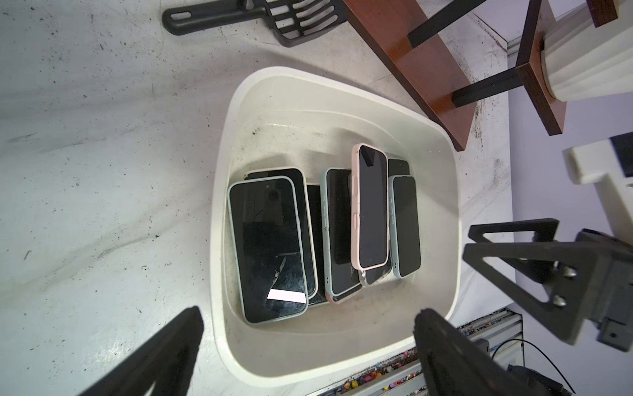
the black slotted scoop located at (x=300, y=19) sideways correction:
1.5 centimetres left
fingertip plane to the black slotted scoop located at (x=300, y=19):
32.0 centimetres
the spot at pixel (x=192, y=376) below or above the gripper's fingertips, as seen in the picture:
below
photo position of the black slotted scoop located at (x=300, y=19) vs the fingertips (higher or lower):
higher
